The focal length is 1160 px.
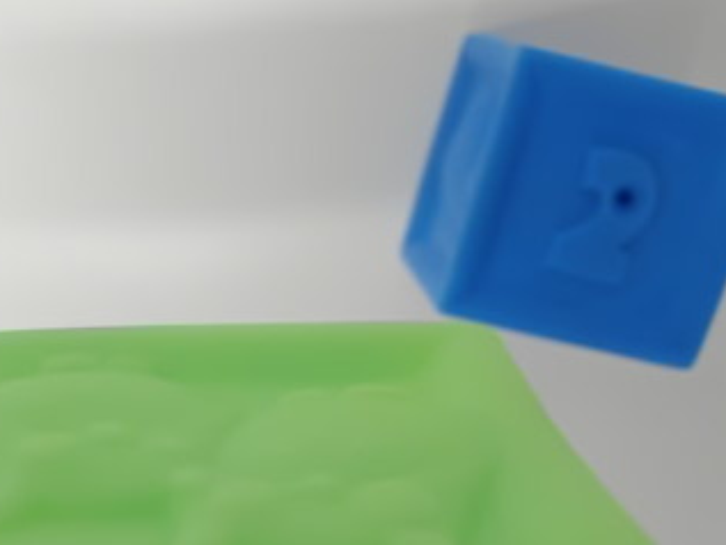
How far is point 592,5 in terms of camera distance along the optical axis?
0.276 metres

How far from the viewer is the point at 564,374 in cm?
29.6

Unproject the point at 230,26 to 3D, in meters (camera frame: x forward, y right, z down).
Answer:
(0.269, -0.031, -0.056)

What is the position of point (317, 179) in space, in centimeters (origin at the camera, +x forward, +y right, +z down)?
(27.9, -1.1, -2.2)

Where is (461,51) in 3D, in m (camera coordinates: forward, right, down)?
(0.274, 0.022, -0.050)

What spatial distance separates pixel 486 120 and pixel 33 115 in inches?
4.19

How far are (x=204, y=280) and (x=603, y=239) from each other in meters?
0.097

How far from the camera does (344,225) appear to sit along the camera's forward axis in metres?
0.282

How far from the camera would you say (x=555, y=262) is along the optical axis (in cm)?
23.5

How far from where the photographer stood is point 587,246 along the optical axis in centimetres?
23.5

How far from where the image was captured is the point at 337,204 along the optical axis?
0.920 feet

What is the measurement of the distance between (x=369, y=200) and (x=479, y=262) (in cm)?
5.4

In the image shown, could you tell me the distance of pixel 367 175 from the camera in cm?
28.0

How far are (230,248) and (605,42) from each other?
99mm

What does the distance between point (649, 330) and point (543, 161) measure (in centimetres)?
4.1

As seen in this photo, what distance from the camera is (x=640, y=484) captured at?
304 mm

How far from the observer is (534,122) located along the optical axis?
23.0cm

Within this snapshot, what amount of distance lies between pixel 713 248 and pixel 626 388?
68 millimetres
